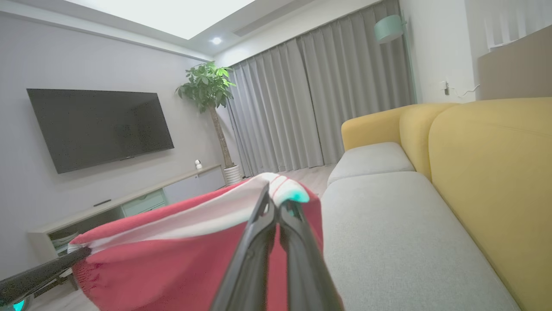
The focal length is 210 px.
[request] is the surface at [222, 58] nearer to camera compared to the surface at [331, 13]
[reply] no
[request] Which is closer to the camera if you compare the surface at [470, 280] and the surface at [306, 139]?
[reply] The surface at [470, 280].
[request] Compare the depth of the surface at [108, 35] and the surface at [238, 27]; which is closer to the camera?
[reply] The closer one is the surface at [108, 35].
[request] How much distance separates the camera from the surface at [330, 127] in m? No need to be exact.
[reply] About 3.5 metres.
